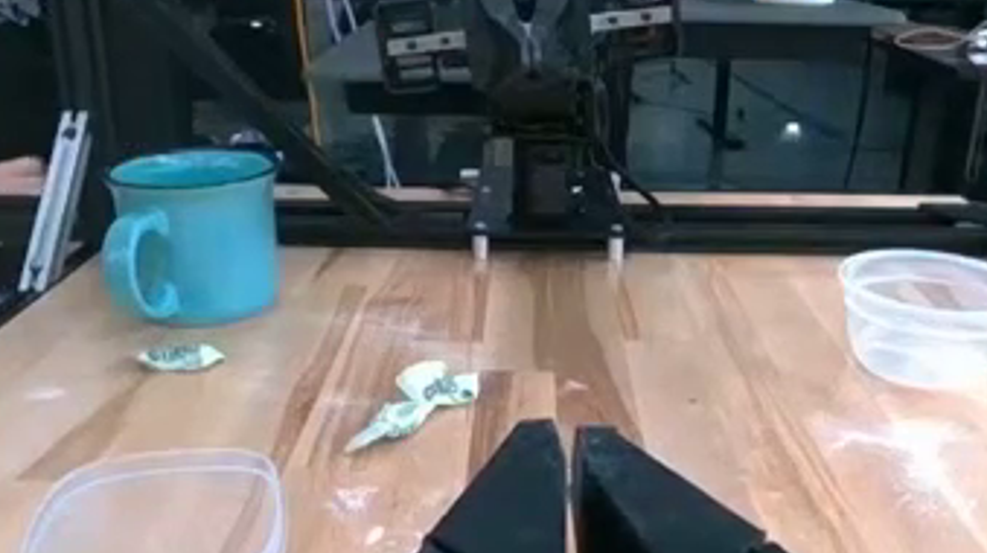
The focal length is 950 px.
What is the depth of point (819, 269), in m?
0.725
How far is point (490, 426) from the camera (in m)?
0.498
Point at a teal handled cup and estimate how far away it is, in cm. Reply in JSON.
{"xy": [190, 245], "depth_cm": 59.2}
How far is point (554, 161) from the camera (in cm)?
74.3
